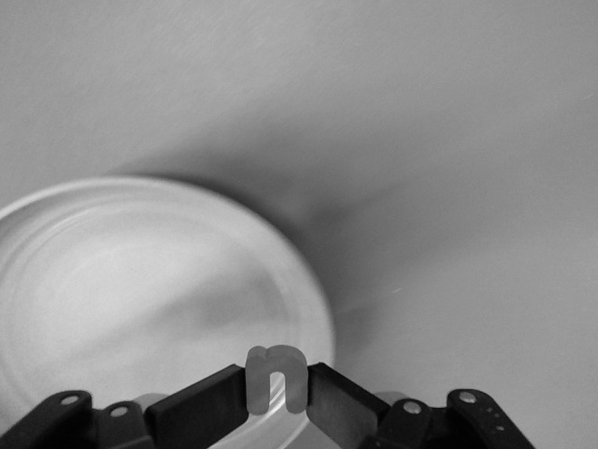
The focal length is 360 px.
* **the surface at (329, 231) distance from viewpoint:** 0.204 metres.
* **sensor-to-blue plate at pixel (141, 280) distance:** 0.195 metres.
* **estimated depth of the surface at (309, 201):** 0.197 metres.
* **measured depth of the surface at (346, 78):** 0.179 metres.
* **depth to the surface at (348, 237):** 0.206 metres.
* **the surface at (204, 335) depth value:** 0.209 metres.
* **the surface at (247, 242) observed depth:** 0.190 metres.
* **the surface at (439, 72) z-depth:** 0.183 metres.
